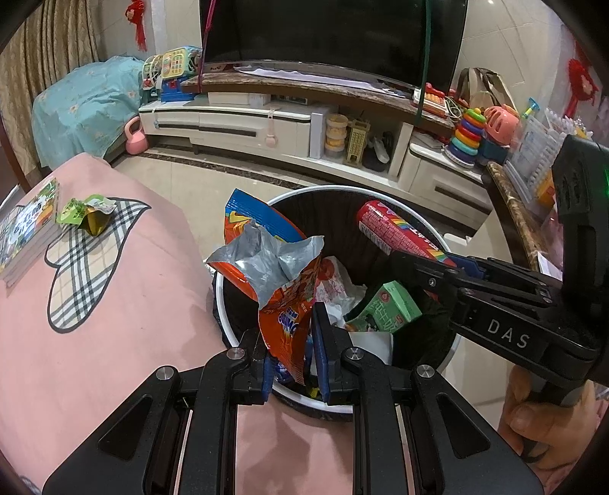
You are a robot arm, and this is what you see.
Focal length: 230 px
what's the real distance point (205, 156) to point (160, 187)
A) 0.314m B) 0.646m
A
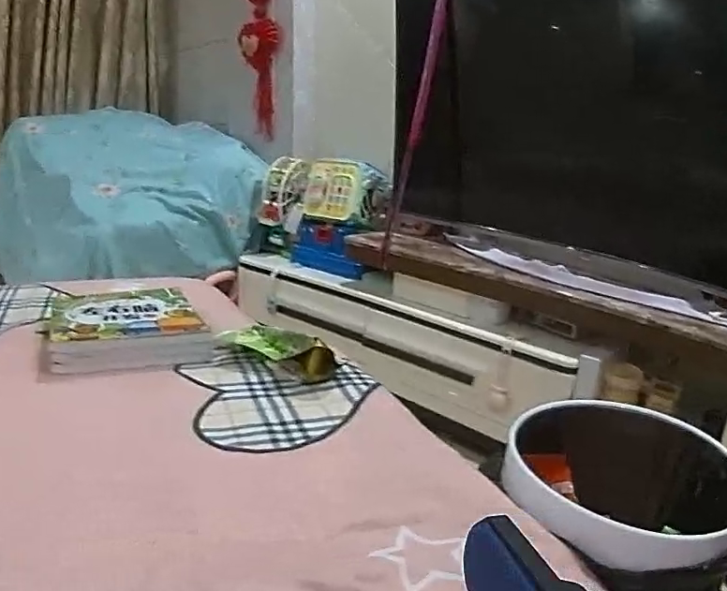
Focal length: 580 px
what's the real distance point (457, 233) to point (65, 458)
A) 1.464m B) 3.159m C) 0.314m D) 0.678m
A
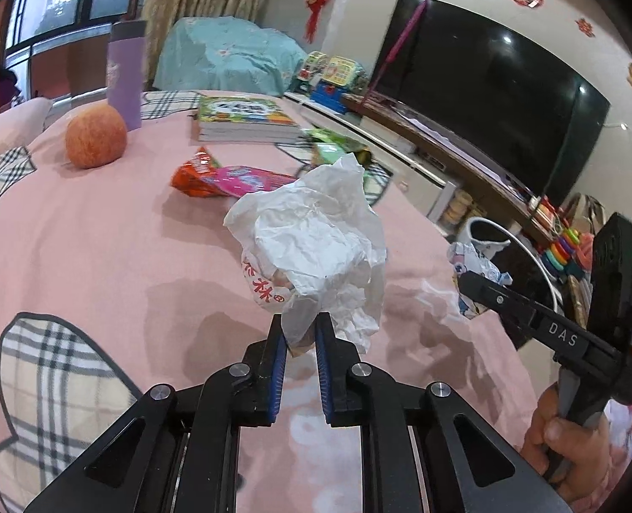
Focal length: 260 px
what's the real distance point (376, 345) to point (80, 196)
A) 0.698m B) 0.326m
B
